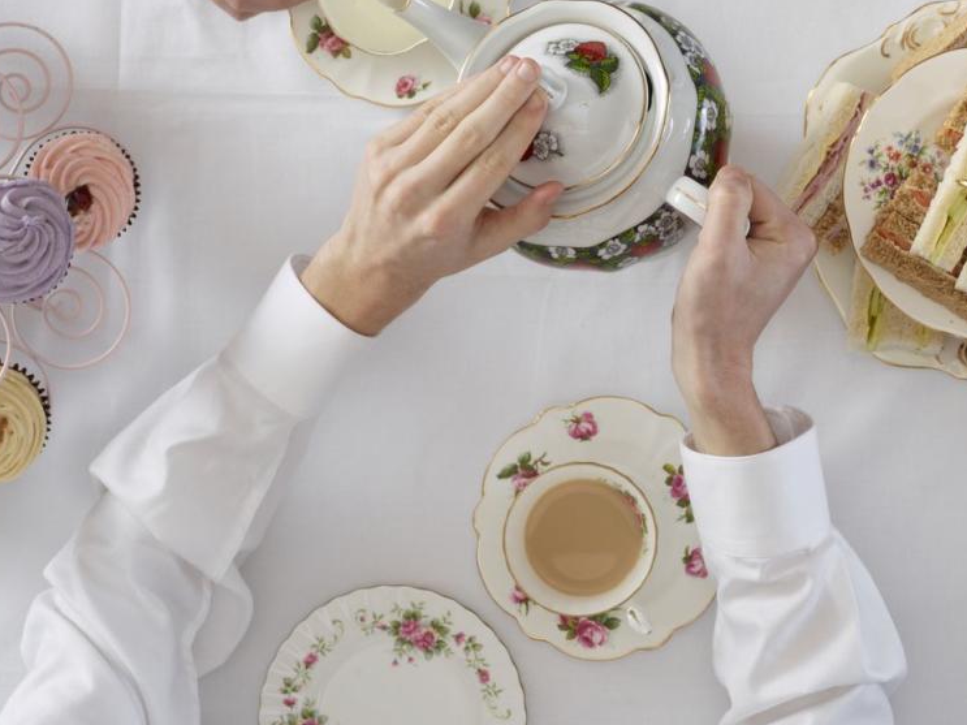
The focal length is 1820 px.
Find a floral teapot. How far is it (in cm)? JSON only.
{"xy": [600, 120], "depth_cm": 88.9}
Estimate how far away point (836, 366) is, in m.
1.080
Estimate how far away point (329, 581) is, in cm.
109.9
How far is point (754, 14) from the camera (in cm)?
109.8
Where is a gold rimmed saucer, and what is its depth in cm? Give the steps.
Position in the image: (637, 462)
Opposite edges: (572, 405), (627, 654)
Span in the image = sqrt((627 - 572)**2 + (654 - 405)**2) = 255 px
Actual span ~ 15.1 cm
Distance = focal length * actual span / span in the image = 1820 * 15.1 / 255 = 107.8 cm
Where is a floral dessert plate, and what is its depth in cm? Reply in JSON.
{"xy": [393, 717], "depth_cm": 107.6}
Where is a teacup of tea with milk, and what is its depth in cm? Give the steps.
Position in the image: (582, 542)
Opposite edges: (540, 475), (640, 631)
Span in the image = sqrt((640 - 540)**2 + (631 - 475)**2) = 185 px
Actual span ~ 10.9 cm
Distance = focal length * actual span / span in the image = 1820 * 10.9 / 185 = 107.2 cm
